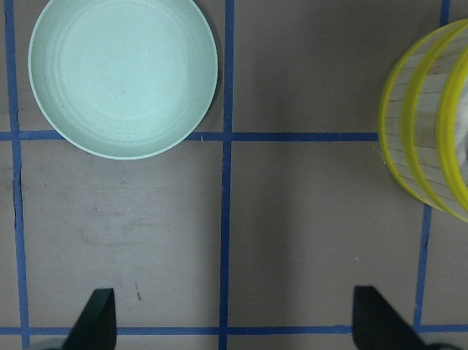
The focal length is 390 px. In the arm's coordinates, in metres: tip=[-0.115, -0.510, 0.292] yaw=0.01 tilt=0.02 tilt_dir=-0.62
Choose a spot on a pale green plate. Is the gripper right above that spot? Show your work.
Pale green plate: pixel (123, 61)
Where the gripper would land: (208, 177)
Offset right in the picture ≈ -0.094 m
Offset up in the picture ≈ 0.134 m
Picture right, in the arm's axes = (cos(yaw), sin(yaw)) = (cos(0.01), sin(0.01)) = (1.000, 0.010)
Picture up, in the arm's axes = (-sin(yaw), cos(yaw)) = (-0.010, 1.000)
Move = offset right · picture right + offset up · picture up = -0.094 · (1.000, 0.010) + 0.134 · (-0.010, 1.000) = (-0.095, 0.133) m
New position = tip + move = (-0.115, -0.510) + (-0.095, 0.133) = (-0.210, -0.377) m
Distance to move = √((-0.095)² + 0.133²) = 0.163 m
Lined up (within 0.02 m)? 0.163 ≥ 0.02, so no
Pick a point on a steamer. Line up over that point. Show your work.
Steamer: pixel (425, 132)
Where the gripper would land: (208, 177)
Offset right in the picture ≈ 0.199 m
Offset up in the picture ≈ 0.056 m
Picture right, in the arm's axes = (cos(yaw), sin(yaw)) = (cos(0.01), sin(0.01)) = (1.000, 0.010)
Picture up, in the arm's axes = (-sin(yaw), cos(yaw)) = (-0.010, 1.000)
Move = offset right · picture right + offset up · picture up = 0.199 · (1.000, 0.010) + 0.056 · (-0.010, 1.000) = (0.198, 0.058) m
New position = tip + move = (-0.115, -0.510) + (0.198, 0.058) = (0.083, -0.452) m
Distance to move = √(0.198² + 0.058²) = 0.206 m
Lined up before moving (within 0.02 m)? 0.206 ≥ 0.02, so no
